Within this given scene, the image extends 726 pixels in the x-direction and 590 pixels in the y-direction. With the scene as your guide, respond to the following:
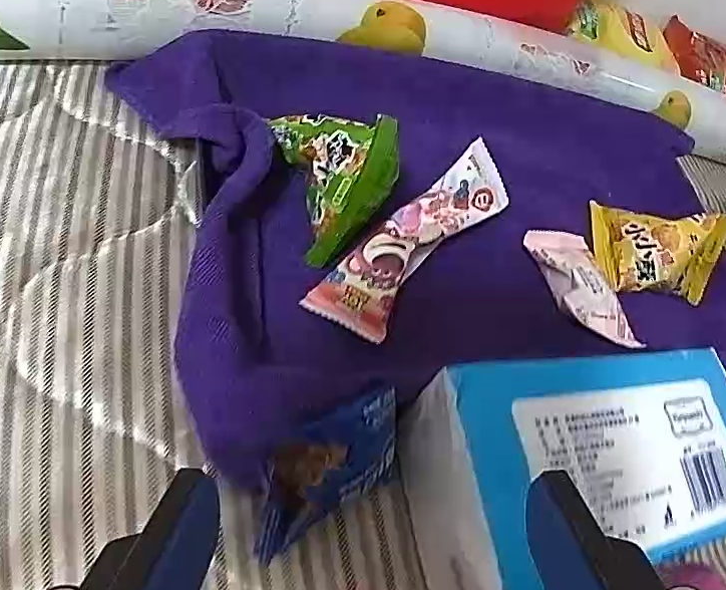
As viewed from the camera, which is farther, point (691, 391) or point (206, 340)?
point (691, 391)

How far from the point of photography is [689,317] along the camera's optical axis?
34.8 cm

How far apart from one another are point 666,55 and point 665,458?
435mm

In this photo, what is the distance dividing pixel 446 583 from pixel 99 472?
131 mm

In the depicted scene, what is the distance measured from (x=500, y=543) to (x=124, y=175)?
0.23 meters

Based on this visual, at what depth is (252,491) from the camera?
21.8 cm

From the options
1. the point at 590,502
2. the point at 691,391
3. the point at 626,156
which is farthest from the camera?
the point at 626,156

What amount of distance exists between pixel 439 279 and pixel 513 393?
0.10m

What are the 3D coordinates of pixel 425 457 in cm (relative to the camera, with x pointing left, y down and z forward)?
(-2.3, 5.9, 21.8)

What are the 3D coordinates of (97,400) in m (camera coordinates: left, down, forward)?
(0.101, 0.039, 0.217)

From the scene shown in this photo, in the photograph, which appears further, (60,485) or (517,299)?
(517,299)

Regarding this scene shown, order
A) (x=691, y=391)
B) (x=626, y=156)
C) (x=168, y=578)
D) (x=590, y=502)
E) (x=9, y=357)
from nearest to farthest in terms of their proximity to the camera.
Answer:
(x=168, y=578) → (x=590, y=502) → (x=9, y=357) → (x=691, y=391) → (x=626, y=156)

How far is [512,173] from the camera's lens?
0.37 m

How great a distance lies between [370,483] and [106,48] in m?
0.26

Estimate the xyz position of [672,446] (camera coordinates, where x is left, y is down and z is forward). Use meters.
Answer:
(-0.124, 0.059, 0.219)

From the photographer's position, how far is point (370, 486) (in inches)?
8.53

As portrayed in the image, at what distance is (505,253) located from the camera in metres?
0.33

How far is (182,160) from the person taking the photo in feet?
0.96

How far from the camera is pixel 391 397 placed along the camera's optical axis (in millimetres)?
208

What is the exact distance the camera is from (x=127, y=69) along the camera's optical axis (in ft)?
0.99

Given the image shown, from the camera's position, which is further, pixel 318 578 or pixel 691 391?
pixel 691 391

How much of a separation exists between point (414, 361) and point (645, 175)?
253 mm

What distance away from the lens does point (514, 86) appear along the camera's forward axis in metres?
0.37
